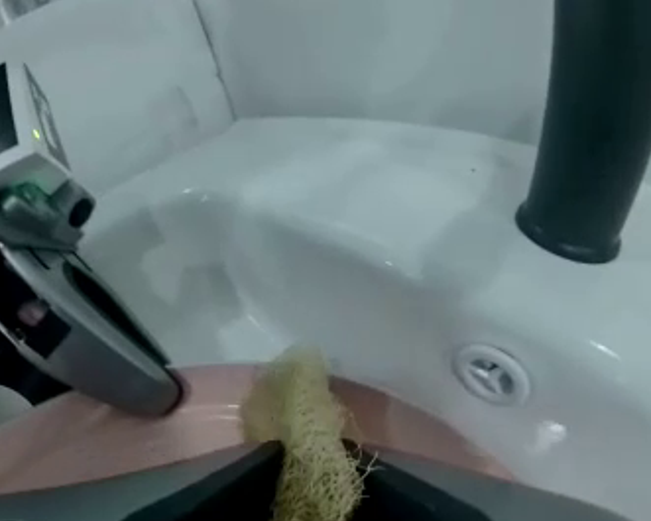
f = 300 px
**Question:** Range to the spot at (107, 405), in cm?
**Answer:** Roughly 11.4 cm from the viewpoint.

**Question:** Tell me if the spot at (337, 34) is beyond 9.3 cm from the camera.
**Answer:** Yep.

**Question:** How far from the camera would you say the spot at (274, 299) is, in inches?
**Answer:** Close to 8.4 in.

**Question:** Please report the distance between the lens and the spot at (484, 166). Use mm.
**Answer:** Maybe 155 mm.

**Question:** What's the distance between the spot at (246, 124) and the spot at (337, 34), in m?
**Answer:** approx 0.147 m

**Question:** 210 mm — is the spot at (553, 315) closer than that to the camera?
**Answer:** Yep.

